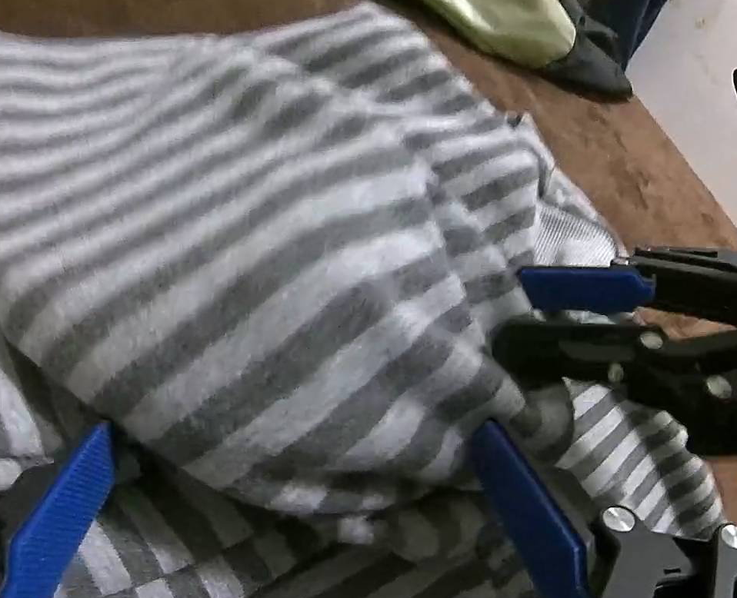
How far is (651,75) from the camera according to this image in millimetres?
1307

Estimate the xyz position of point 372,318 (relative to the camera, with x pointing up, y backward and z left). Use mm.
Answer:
(-4, -107, -1)

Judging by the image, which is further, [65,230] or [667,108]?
[667,108]

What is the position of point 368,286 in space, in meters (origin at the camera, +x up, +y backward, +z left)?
(0.003, -0.108, 0.000)

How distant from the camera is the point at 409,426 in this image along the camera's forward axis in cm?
10.8

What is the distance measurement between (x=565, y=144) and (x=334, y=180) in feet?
1.227

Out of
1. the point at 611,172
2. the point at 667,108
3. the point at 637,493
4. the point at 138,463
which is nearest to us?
the point at 138,463

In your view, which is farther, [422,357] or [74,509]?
[422,357]

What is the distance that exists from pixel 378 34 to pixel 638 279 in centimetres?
17.7

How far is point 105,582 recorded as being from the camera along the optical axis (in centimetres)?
9.1

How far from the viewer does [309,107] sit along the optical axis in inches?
5.74

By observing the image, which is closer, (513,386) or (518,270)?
(513,386)

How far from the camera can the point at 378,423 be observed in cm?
10.4

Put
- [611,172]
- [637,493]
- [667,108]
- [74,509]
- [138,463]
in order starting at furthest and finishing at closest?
1. [667,108]
2. [611,172]
3. [637,493]
4. [138,463]
5. [74,509]

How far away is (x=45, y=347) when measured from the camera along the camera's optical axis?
0.099m

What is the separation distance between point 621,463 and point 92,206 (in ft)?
0.840

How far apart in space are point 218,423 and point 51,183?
10.0 cm

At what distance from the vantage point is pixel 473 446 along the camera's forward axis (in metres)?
0.118

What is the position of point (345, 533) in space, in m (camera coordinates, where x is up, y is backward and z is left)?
(-0.060, -0.111, 0.004)

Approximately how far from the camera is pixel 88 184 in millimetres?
128

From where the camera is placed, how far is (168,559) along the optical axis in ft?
0.339

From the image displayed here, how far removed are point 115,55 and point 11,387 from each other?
0.159 meters

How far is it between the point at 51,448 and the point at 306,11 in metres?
0.387
